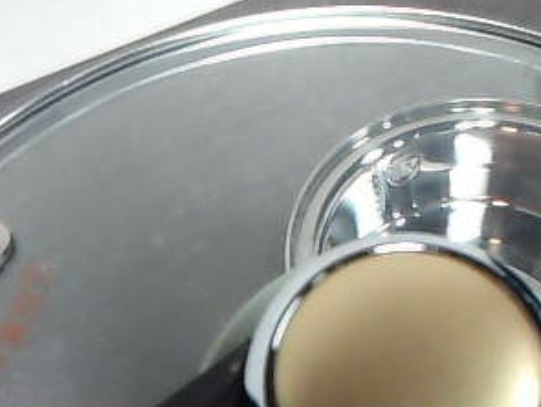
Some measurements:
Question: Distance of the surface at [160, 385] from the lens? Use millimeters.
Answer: Approx. 586 millimeters.

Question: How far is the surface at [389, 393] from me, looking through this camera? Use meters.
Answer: Approx. 0.104 meters.

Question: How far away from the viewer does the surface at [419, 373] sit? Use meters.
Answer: Approx. 0.105 meters.

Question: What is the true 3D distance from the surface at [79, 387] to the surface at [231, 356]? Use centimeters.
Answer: Approx. 46.8 centimeters.

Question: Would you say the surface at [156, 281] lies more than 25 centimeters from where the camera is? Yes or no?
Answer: Yes.

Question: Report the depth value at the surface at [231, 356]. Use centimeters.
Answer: Approx. 12.6 centimeters.

